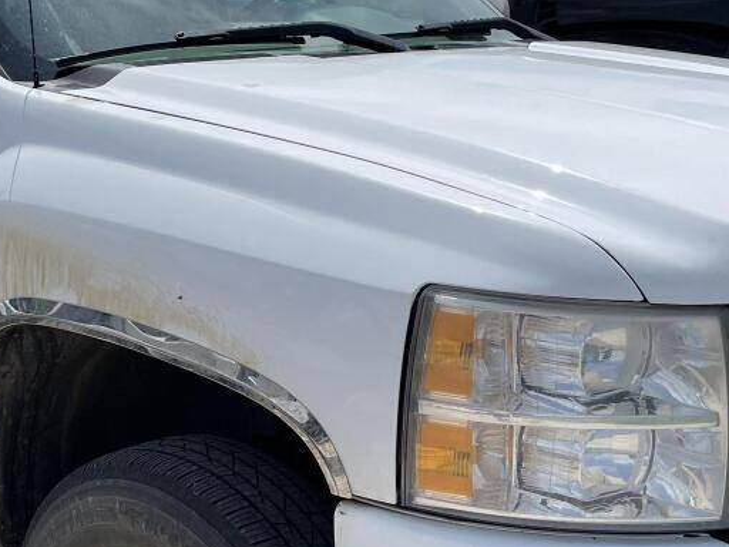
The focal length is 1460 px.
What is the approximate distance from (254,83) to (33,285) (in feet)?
1.80

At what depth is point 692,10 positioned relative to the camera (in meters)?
7.05

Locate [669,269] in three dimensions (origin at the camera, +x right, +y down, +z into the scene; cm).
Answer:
(41, 0, 204)

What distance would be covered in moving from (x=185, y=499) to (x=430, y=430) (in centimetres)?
48

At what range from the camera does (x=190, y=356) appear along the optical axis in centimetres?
231

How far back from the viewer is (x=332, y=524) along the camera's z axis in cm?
225

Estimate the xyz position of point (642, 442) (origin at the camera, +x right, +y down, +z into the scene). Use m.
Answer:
(0.38, 0.24, 2.07)

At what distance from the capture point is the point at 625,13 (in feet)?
23.5

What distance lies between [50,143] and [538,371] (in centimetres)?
103

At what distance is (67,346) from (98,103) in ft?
1.53

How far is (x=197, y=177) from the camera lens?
7.76 ft

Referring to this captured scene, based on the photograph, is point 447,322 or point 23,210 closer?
point 447,322

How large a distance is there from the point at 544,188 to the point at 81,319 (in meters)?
0.82

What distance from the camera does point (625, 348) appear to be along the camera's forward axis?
2.06m

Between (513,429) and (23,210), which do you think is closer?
(513,429)

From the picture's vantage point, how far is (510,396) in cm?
206

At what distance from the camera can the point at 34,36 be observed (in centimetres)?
283

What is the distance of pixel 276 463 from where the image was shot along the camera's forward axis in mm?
2405

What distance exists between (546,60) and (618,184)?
125 centimetres

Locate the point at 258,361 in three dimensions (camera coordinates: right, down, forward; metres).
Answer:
(-0.16, 0.13, 2.21)
